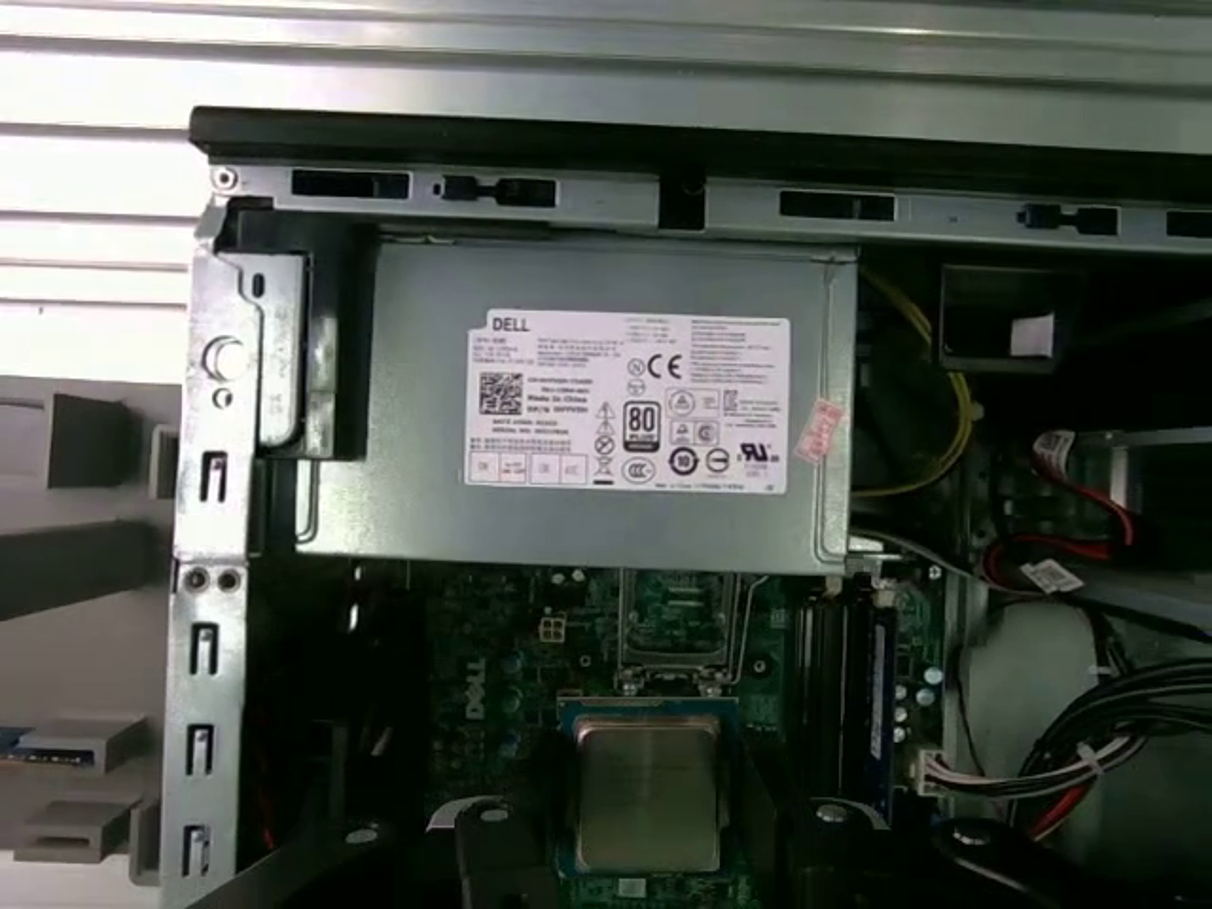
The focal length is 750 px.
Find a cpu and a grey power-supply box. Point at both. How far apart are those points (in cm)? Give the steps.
Cpu: pixel (646, 792), depth ≈ 14.9 cm
Grey power-supply box: pixel (606, 415), depth ≈ 18.0 cm
Difference in the image plane ≈ 7.8 cm
Depth difference = 18.0 − 14.9 = 3.1 cm
Distance = √(difference in the image plane² + depth difference²) = √(7.8² + 3.1²) = 8.4 cm
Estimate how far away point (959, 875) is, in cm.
9.6
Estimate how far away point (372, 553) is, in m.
0.180
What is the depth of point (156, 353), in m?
0.335
